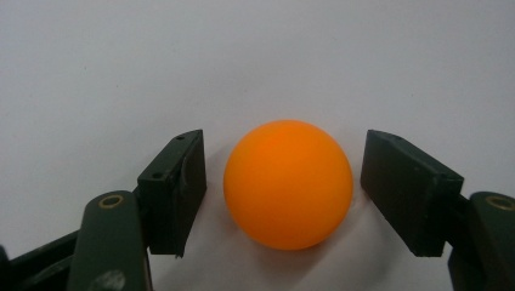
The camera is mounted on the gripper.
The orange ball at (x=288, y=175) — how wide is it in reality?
4 centimetres
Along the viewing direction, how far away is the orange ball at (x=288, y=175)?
7 centimetres
